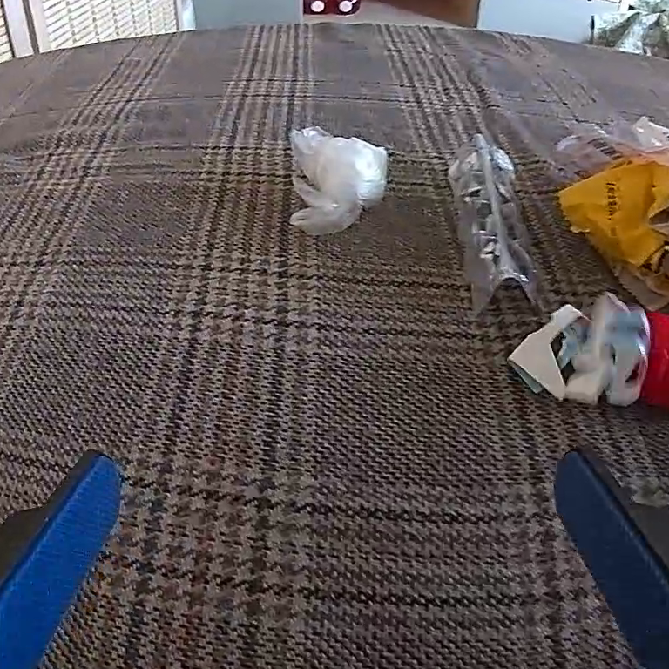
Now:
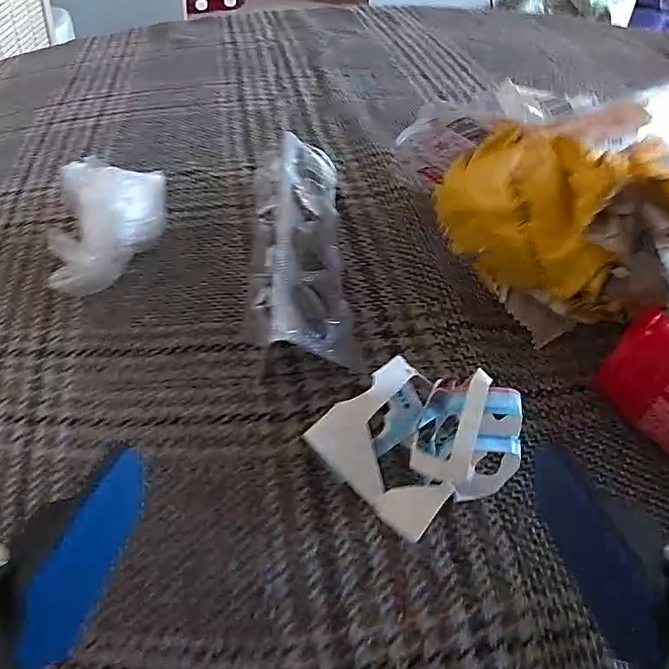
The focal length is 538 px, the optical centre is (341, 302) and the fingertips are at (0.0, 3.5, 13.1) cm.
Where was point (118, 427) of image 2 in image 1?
[362, 333]
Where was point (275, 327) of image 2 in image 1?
[504, 270]
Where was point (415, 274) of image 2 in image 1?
[575, 253]
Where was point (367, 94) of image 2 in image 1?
[520, 112]
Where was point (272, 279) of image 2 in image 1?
[496, 237]
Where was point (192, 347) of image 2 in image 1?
[416, 283]
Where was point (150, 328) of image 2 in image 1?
[378, 266]
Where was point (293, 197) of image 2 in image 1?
[494, 184]
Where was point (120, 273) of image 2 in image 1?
[352, 221]
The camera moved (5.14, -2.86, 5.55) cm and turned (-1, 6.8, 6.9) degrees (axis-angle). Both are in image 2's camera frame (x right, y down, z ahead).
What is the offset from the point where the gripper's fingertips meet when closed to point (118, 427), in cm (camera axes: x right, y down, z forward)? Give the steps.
Match in image 1: (362, 333)
Lens distortion: too large to triangulate
Estimated depth ≈ 14.7 cm
Right of the camera ≈ -6.6 cm
Down from the camera ≈ 3.7 cm
Offset = (right, down, depth) − fingertips = (-6.6, 3.7, 14.7) − (0.0, 3.5, 13.1) = (-6.6, 0.2, 1.6) cm
Between the fingers? no
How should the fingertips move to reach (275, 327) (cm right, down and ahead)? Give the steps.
Match in image 1: (504, 270)
Lens distortion: small
With the camera's turn undone = (504, 270) rotated by (1, -6.8, -6.9) degrees = (431, 247)
Parallax in x = 431 − 275 = 156 px
Pixels from centre = 431 − 341 = 90 px
Depth = (focal length × move right − pixels from centre × move ahead) / parallax = (538 × 5.14 − 90 × 5.55) / 156 = (2765.32 − 499.5) / 156 = 2265.82 / 156 = 14.5 cm
Right of the camera = (x − centre x) × depth / focal length = (275 − 341) × 14.5 / 538 = -1.8 cm
Down from the camera = (y − centre y) × depth / focal length = (327 − 302) × 14.5 / 538 = 0.7 cm
Offset = (right, down, depth) − fingertips = (-1.8, 0.7, 14.5) − (0.0, 3.5, 13.1) = (-1.8, -2.8, 1.4) cm
Between the fingers? no
